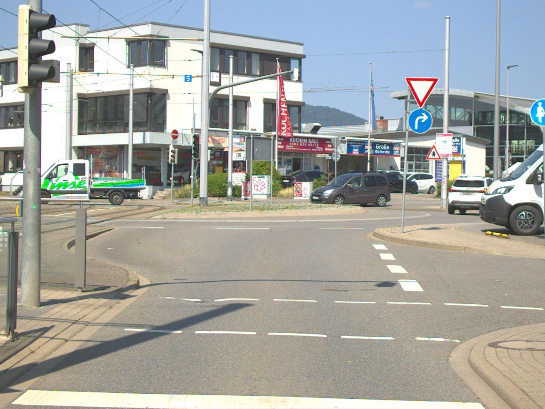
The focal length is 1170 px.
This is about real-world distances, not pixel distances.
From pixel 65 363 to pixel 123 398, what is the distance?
1479mm

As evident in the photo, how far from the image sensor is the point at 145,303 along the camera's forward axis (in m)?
13.6

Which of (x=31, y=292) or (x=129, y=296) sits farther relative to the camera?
(x=129, y=296)

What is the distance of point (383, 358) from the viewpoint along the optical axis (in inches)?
405

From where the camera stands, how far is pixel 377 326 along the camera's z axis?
12.4 metres

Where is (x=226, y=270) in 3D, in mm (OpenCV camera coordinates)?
(-734, 1049, 18711)

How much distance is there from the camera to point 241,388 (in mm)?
8523

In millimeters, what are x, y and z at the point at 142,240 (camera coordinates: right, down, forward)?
(-2876, 790, 25886)

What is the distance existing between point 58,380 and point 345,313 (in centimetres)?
521

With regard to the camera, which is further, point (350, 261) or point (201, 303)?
point (350, 261)

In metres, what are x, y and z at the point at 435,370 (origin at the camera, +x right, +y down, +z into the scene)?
(1.34, 1.36, 9.61)

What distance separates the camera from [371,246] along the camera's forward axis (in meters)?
25.5

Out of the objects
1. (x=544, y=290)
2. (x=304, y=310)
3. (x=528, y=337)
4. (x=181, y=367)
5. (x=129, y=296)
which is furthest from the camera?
(x=544, y=290)

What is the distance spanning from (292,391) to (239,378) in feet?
2.31

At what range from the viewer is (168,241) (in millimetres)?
25887

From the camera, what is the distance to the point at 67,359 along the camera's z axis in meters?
9.62

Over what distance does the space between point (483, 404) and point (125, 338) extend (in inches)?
153

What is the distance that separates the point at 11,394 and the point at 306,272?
35.0 feet

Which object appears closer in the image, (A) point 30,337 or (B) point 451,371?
(B) point 451,371

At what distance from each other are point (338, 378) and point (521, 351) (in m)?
2.21

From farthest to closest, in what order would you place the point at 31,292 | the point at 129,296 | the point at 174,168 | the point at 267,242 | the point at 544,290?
the point at 174,168, the point at 267,242, the point at 544,290, the point at 129,296, the point at 31,292

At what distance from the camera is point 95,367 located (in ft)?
30.1

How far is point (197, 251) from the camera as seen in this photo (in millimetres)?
23023
